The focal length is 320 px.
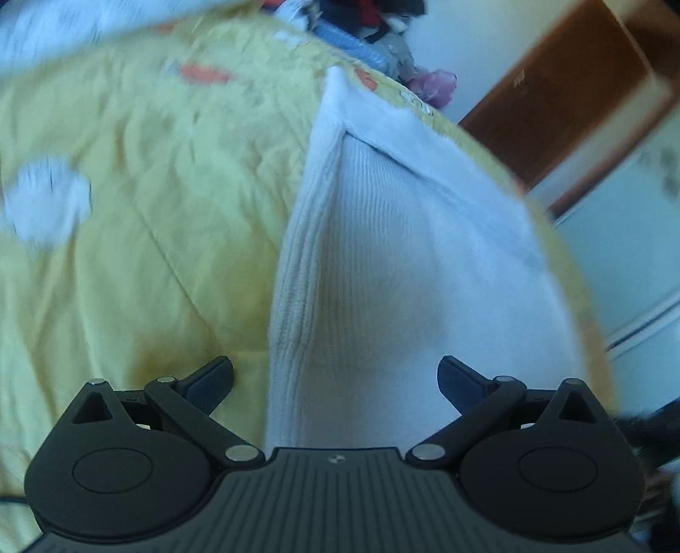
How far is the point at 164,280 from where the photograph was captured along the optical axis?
143 millimetres

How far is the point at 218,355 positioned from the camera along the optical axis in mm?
142

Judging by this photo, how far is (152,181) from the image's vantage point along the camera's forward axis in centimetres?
16.6

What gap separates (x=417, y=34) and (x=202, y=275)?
2.38 meters

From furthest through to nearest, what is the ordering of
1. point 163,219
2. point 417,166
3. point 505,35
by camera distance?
point 505,35
point 417,166
point 163,219

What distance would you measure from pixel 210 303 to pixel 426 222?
0.770 ft

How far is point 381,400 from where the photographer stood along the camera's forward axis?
0.18m

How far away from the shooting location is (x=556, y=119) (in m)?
1.82

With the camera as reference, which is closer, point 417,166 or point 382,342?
point 382,342

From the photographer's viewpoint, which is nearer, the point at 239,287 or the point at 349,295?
the point at 239,287

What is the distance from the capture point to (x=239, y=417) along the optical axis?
132mm

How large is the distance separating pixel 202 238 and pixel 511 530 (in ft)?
0.60

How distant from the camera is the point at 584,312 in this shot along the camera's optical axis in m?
0.59

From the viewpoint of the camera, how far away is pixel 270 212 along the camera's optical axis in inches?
7.99

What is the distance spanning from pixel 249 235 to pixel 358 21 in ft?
5.63

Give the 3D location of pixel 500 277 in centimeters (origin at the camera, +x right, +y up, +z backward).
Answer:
(20.0, 0.9, -35.3)

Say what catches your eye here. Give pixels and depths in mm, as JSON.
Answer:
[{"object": "brown door", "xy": [565, 89], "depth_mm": 1604}, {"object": "white ribbed garment", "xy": [395, 255], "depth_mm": 251}, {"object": "yellow quilt", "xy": [140, 238], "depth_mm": 145}]

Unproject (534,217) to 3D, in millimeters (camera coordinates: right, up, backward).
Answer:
(523, 180, -713)
